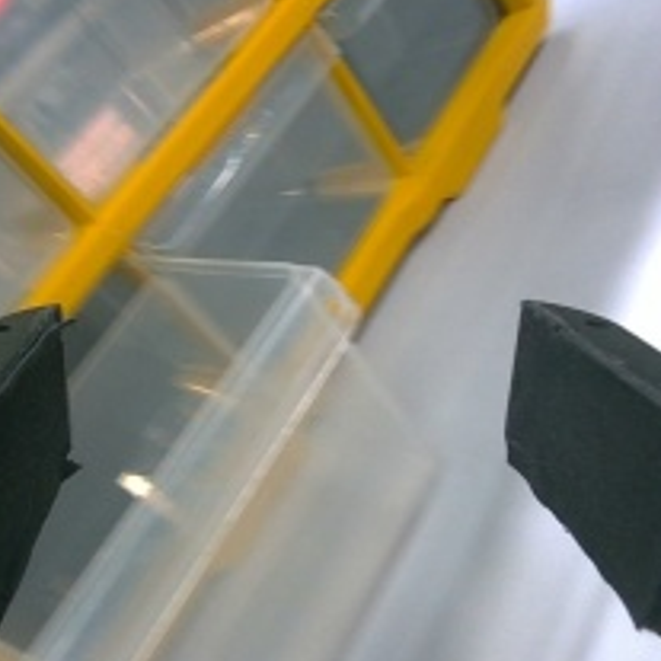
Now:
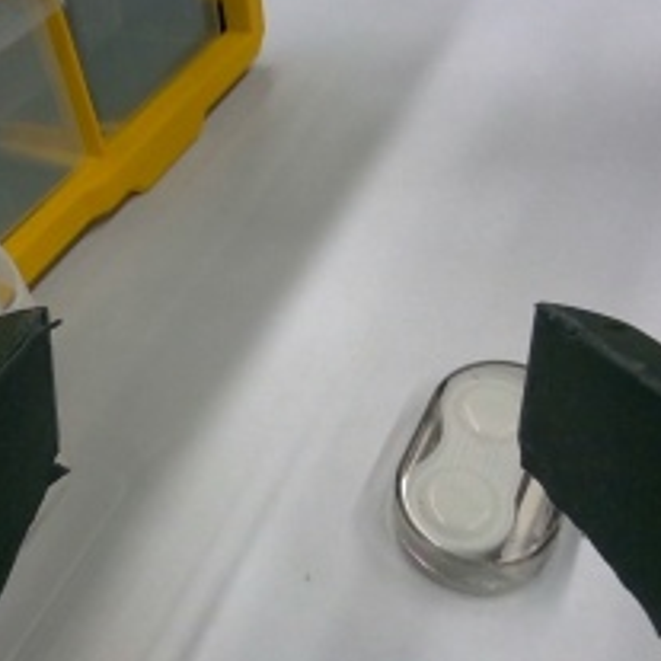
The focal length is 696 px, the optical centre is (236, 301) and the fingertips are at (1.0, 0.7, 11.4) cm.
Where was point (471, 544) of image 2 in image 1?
out of view
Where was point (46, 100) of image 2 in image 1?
[349, 142]
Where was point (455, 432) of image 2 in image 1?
out of view
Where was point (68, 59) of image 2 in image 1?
[357, 99]
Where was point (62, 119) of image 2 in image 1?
[366, 153]
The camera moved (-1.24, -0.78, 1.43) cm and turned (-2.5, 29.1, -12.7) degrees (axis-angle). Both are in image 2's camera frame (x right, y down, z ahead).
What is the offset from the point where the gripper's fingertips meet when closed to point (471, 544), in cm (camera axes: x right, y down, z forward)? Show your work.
In image 1: out of view, so can't triangulate
Estimated depth ≈ 16.6 cm
Right of the camera = (x - centre x) · depth / focal length = (471 - 236) · 16.6 / 696 = 5.6 cm
Down from the camera = (y - centre y) · depth / focal length = (544 - 301) · 16.6 / 696 = 5.8 cm
From the fingertips = (right, down, depth) - fingertips = (5.6, 5.8, 16.6) - (1.0, 0.7, 11.4) = (4.6, 5.1, 5.2) cm
Between the fingers? no
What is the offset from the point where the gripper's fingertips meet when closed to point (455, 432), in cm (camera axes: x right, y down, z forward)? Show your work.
In image 1: out of view, so can't triangulate
Estimated depth ≈ 18.6 cm
Right of the camera = (x - centre x) · depth / focal length = (455 - 236) · 18.6 / 696 = 5.9 cm
Down from the camera = (y - centre y) · depth / focal length = (432 - 301) · 18.6 / 696 = 3.5 cm
From the fingertips = (right, down, depth) - fingertips = (5.9, 3.5, 18.6) - (1.0, 0.7, 11.4) = (4.9, 2.8, 7.2) cm
Between the fingers? no
